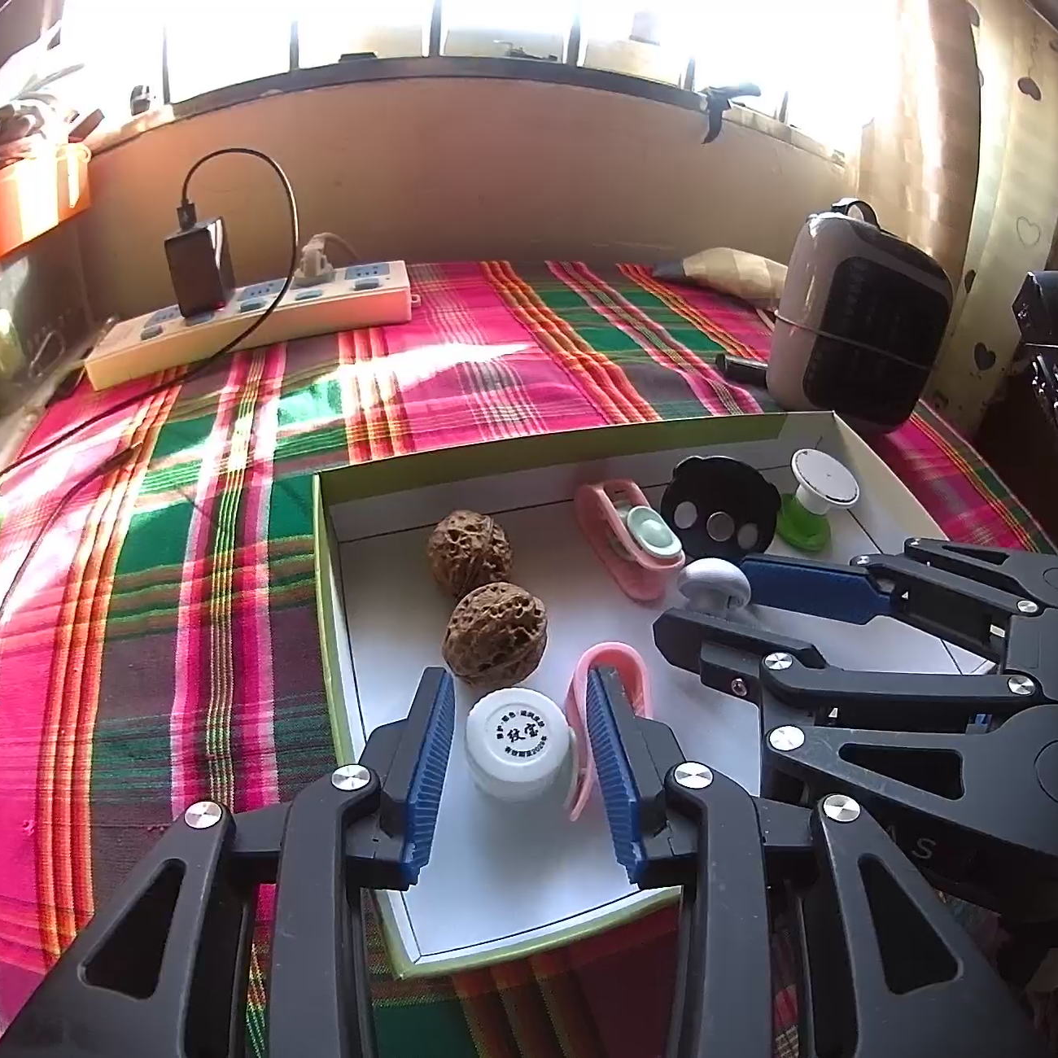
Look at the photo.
- How is the pink clip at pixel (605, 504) positioned relative to the camera? Give its x, y, z in mm, where the axes are x right, y down, z forward.
= (30, -17, 171)
- What is the camera-relative position of the power strip, in mm, with the axes x right, y down, z forward?
= (-103, -170, 289)
